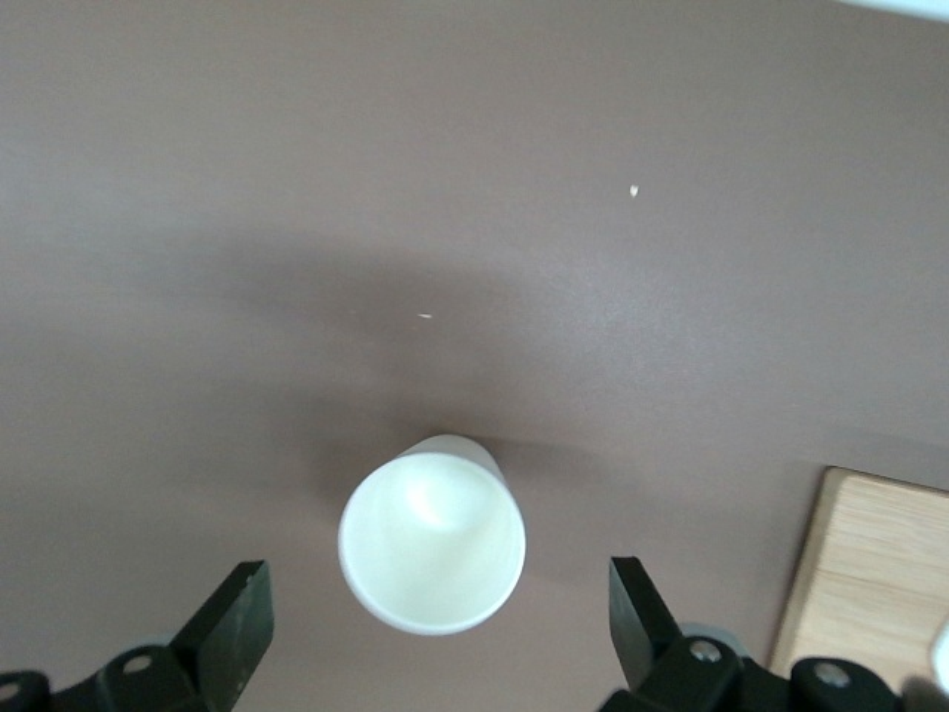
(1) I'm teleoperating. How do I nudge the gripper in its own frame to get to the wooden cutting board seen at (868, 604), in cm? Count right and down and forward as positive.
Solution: [+21.3, +8.2, +11.9]
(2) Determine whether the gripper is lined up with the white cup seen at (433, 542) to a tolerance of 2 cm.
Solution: no
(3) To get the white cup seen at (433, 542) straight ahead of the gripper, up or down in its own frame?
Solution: down
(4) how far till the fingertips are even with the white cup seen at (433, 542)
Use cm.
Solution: 13.3
